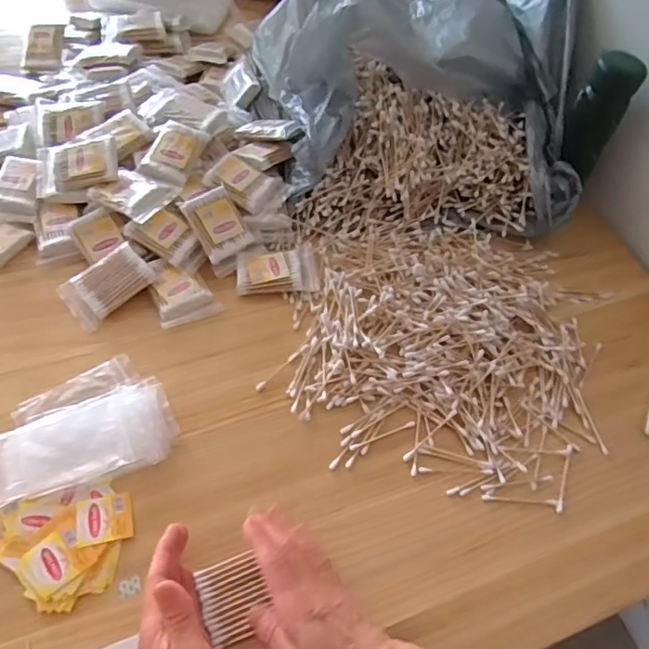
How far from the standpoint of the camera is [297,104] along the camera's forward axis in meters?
0.602

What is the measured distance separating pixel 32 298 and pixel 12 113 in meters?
0.298

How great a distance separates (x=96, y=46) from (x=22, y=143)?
211 millimetres

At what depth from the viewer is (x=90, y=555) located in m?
0.435

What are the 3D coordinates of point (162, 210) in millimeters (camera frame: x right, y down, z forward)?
(-172, -122, 589)

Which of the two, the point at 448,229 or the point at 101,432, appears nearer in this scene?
the point at 101,432

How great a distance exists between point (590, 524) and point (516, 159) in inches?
15.48

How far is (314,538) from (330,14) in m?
0.535

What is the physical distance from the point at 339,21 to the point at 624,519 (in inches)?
22.47

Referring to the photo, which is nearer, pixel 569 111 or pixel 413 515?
pixel 413 515

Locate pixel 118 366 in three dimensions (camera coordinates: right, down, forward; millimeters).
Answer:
(-196, 40, 530)

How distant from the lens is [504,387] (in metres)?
0.534

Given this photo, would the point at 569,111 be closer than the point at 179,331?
No

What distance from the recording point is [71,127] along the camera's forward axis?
63.9 centimetres

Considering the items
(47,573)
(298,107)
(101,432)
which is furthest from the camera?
(298,107)

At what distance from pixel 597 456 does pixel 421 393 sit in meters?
0.169

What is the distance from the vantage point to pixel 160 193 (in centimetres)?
59.1

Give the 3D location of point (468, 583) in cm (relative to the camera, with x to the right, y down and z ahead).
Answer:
(11.7, 21.0, 44.7)

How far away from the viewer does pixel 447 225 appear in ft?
2.123

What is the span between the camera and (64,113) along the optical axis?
638 millimetres

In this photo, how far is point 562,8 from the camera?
63.3 centimetres

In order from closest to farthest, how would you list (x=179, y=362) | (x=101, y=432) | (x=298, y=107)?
(x=101, y=432)
(x=179, y=362)
(x=298, y=107)

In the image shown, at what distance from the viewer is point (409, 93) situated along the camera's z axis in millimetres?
669
